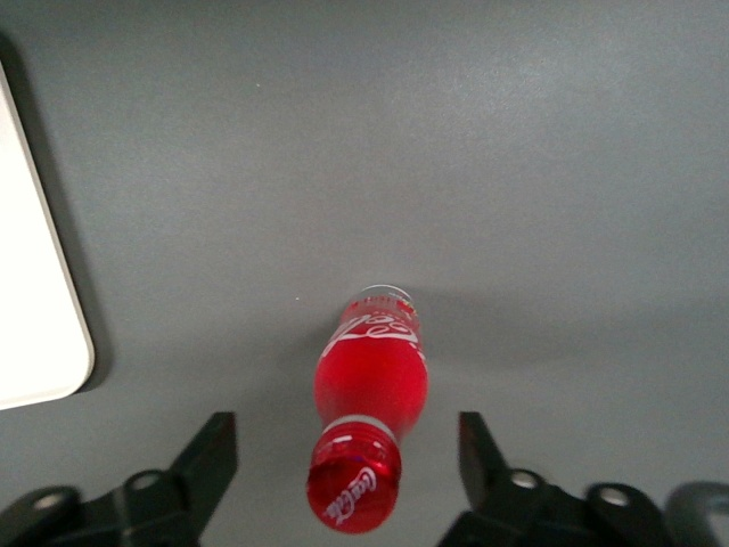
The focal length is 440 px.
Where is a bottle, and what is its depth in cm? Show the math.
Position in the image: (370, 378)
Endpoints: (317, 405), (419, 413)
Size in the image = √((419 - 317)² + (413 - 405)²) = 102 px
Actual size ≈ 4.3 cm
Depth = focal length × actual size / size in the image = 440 × 4.3 / 102 = 18.5 cm
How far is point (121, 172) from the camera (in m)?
0.291
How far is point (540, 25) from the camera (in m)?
0.266
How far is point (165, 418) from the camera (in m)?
0.317
